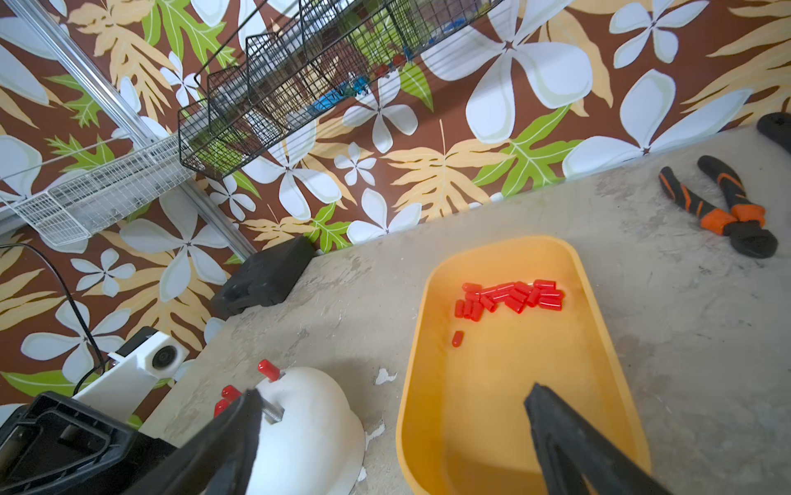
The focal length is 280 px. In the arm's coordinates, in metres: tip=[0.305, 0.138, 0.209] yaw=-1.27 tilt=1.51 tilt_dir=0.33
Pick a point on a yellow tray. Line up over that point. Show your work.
Yellow tray: pixel (462, 434)
Spot straight below the gripper: below the picture
Error right in the picture: about -0.029 m
Error up in the picture: about 0.084 m
Picture right, in the arm's axes = (cos(yaw), sin(yaw)) = (cos(-1.27), sin(-1.27)) = (0.296, -0.955)
Picture up, in the arm's axes = (-sin(yaw), cos(yaw)) = (0.955, 0.296)
Move = error right * picture right + error up * picture up = -0.029 * (0.296, -0.955) + 0.084 * (0.955, 0.296) = (0.072, 0.053) m
New position = tip + move = (0.305, 0.138) + (0.072, 0.053) = (0.377, 0.191) m
Length of the move = sqrt(0.072^2 + 0.053^2) = 0.089 m
Already lined up (within 0.02 m)? 0.089 >= 0.02, so no
